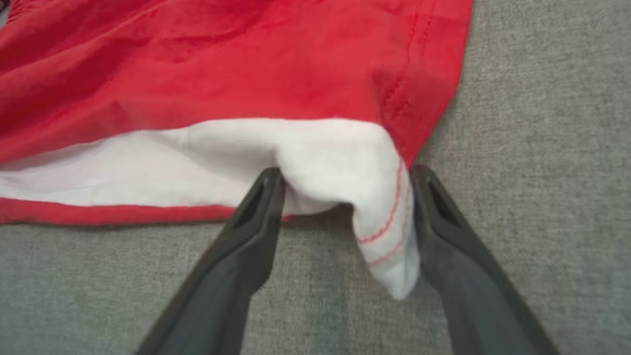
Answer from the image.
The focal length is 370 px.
| Euclidean the surface at (x=331, y=66)–the surface at (x=417, y=143) | 0.037 meters |
| camera-to-surface at (x=463, y=5) distance | 0.117 meters |
| point-to-point distance the surface at (x=341, y=297)–the surface at (x=463, y=5) | 0.100 meters |
